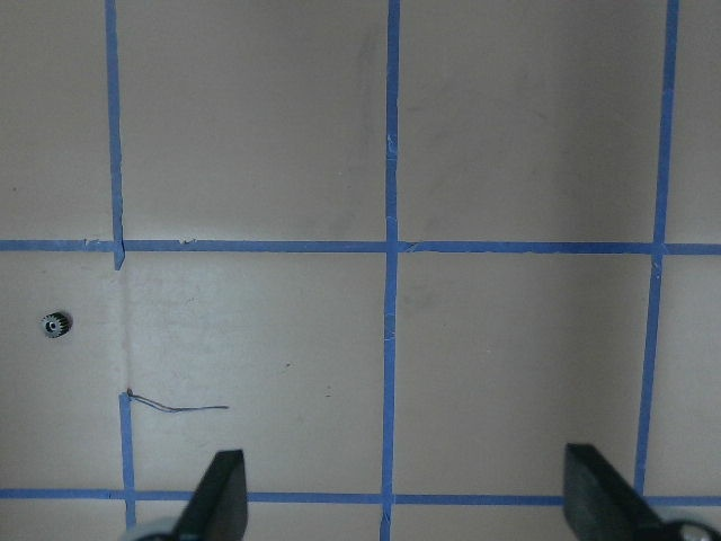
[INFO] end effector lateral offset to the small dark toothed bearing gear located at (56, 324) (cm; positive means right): -29.0
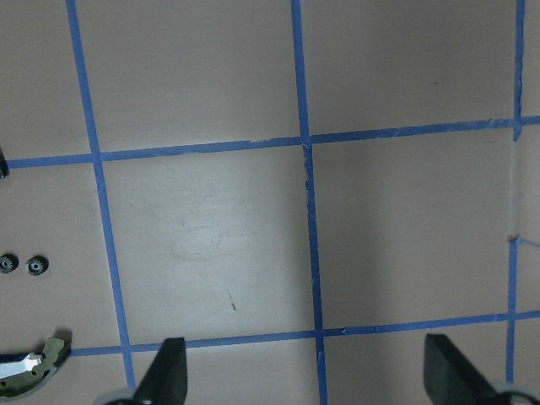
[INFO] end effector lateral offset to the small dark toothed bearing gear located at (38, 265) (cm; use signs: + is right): -29.0
